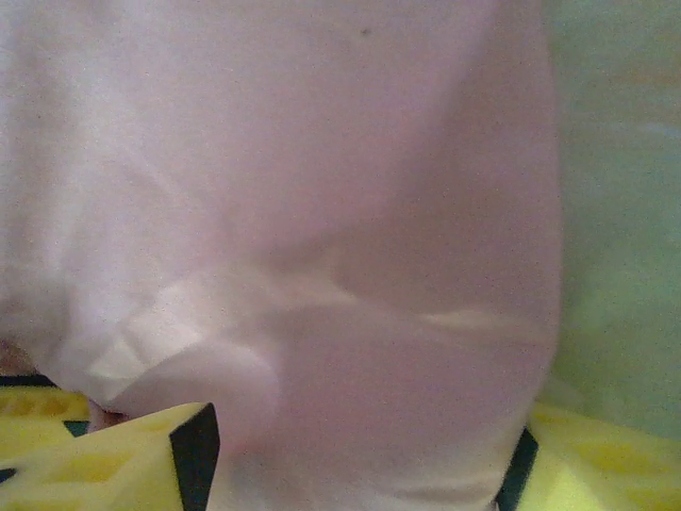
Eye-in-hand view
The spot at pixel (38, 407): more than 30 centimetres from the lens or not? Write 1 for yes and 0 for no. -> 0
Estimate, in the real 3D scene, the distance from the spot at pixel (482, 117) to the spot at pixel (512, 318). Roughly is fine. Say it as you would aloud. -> Four centimetres
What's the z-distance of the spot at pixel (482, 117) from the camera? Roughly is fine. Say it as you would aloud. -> Eight centimetres
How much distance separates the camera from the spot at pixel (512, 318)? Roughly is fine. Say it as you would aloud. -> Eight centimetres
